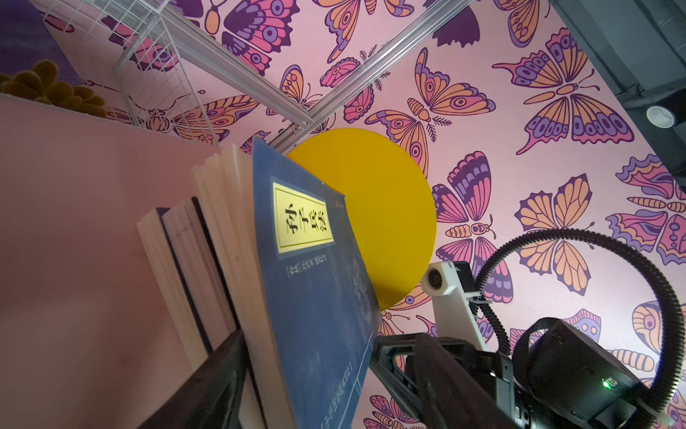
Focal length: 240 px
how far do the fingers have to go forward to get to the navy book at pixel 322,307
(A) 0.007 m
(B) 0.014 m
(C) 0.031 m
C
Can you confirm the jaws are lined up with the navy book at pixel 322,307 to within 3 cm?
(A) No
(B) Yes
B
